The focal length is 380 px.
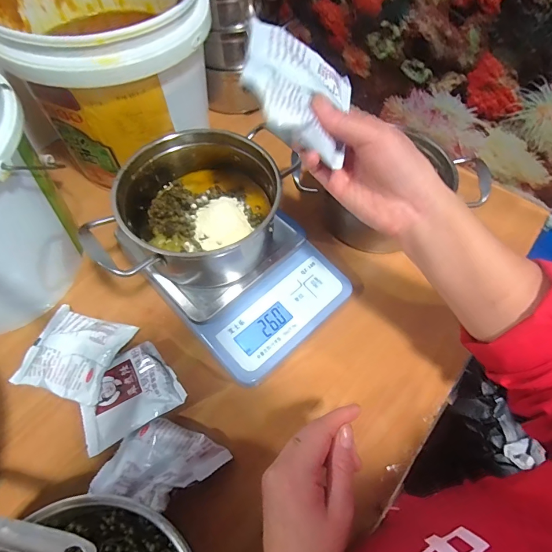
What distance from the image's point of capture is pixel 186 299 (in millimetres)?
370

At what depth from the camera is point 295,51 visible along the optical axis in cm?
27.8

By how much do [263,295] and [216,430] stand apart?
13.6 centimetres

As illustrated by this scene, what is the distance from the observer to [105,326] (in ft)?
1.24

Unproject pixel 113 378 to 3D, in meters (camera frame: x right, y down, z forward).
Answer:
(-0.151, 0.095, 0.356)

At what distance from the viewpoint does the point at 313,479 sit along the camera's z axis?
250 millimetres

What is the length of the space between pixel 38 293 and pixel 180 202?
0.555 feet

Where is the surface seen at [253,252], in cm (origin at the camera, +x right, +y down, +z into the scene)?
(-2.2, -2.3, 38.0)

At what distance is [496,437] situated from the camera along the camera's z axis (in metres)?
0.45

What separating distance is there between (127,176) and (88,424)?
0.23m

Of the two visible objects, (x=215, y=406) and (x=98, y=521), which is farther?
(x=215, y=406)

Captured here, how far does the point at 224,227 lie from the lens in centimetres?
35.4

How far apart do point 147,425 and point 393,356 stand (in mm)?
240

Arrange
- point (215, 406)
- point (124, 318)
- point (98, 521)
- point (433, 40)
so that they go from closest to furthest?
point (98, 521)
point (215, 406)
point (124, 318)
point (433, 40)

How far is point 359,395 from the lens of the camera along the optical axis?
0.36 metres

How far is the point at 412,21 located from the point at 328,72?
0.791 feet

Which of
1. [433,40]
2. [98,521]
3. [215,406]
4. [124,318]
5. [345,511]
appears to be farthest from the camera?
[433,40]

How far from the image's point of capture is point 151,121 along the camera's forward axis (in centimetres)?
39.9

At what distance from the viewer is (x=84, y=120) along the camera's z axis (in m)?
0.38

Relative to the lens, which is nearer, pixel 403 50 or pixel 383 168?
pixel 383 168

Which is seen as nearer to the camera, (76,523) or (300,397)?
(76,523)

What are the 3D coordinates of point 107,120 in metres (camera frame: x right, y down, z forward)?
(-0.169, -0.156, 0.383)

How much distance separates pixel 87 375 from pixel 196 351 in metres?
0.10
